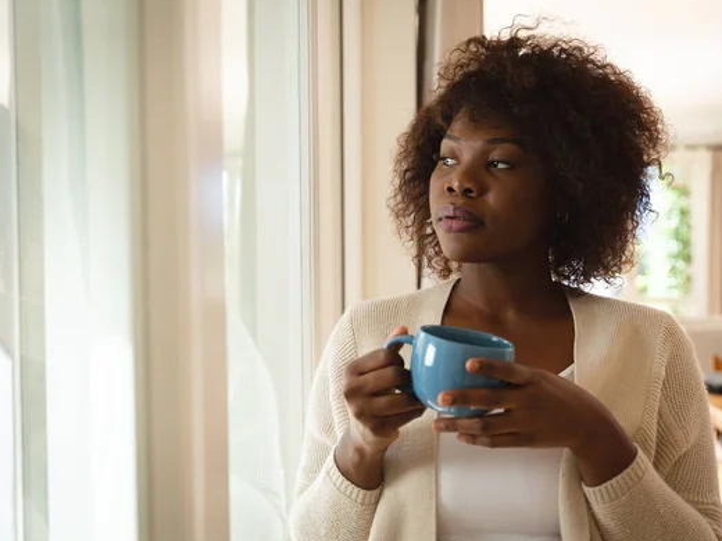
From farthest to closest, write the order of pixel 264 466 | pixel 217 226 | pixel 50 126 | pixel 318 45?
pixel 318 45, pixel 264 466, pixel 217 226, pixel 50 126

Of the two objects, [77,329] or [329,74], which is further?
[329,74]

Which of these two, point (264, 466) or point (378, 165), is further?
point (378, 165)

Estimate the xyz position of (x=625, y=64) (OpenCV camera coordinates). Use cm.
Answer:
(182, -142, 513)

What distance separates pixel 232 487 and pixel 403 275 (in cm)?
95

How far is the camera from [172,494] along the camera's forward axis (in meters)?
0.77

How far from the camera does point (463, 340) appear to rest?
2.53 feet

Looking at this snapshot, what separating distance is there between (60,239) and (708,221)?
8.73m

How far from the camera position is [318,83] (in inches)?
69.5

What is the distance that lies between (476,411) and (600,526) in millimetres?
282

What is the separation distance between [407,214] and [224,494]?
20.0 inches

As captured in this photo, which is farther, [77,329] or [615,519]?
[615,519]

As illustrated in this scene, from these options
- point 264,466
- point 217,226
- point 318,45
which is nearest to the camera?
point 217,226

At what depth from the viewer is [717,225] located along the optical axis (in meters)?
8.26

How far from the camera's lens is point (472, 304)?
1.02 meters

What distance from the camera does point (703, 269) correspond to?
27.3ft

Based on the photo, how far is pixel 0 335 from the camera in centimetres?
56

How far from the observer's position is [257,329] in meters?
1.26

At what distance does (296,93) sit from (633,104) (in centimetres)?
88

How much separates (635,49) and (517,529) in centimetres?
446

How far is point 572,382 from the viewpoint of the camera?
2.89ft

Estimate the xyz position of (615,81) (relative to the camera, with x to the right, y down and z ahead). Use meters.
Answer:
(0.34, -0.25, 1.00)

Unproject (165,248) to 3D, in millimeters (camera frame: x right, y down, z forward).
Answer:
(-191, -21, 743)
